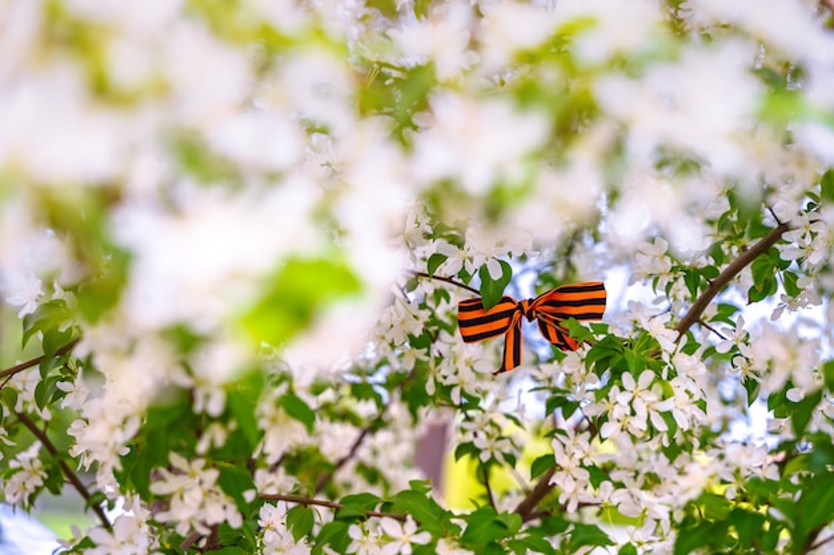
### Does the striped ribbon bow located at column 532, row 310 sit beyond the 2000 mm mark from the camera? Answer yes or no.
no

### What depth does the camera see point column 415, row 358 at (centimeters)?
116.0 cm

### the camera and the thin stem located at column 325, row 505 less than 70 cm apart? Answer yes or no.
no

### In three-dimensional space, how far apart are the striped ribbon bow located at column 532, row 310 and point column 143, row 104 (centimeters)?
55.2 cm

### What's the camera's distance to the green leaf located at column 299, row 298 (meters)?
0.503 m

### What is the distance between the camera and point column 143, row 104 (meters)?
0.510 m

